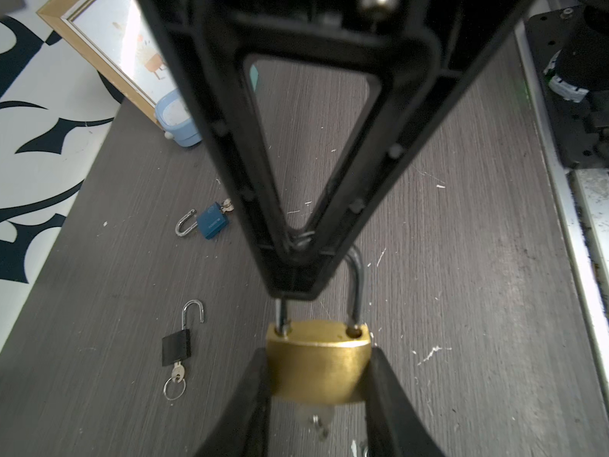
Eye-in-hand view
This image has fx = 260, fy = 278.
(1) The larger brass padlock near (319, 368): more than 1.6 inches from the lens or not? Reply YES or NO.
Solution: YES
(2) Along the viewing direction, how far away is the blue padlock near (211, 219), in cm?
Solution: About 34.6 centimetres
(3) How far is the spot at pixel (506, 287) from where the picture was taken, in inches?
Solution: About 8.8 inches
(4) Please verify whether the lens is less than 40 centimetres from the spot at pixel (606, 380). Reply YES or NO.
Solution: YES
